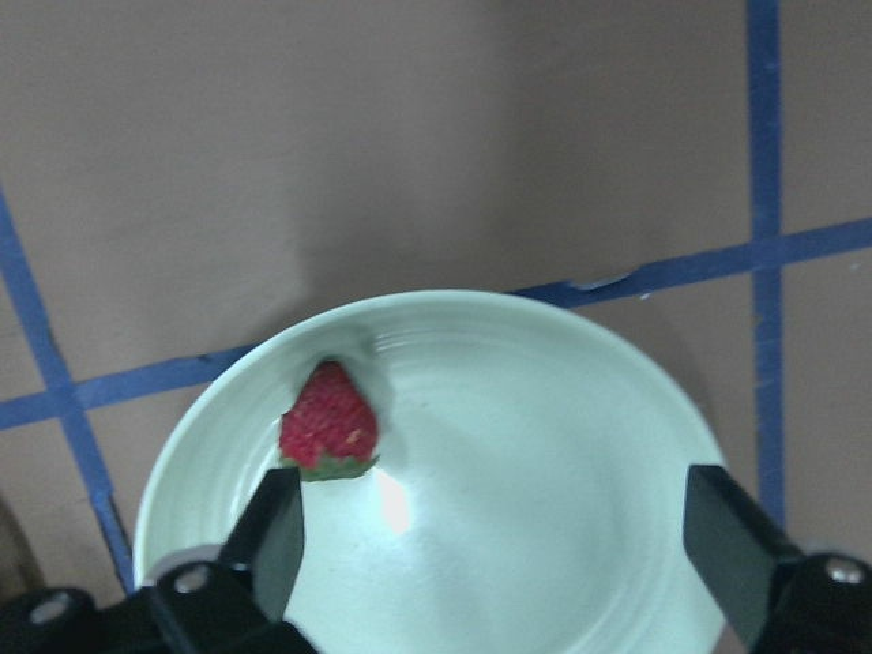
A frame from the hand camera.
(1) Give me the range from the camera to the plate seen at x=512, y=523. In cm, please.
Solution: 22.6
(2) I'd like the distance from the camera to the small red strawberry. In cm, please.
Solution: 19.1
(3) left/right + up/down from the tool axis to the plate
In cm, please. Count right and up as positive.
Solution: 1.1, -4.5
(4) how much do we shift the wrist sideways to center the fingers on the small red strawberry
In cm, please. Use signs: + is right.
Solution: -4.7
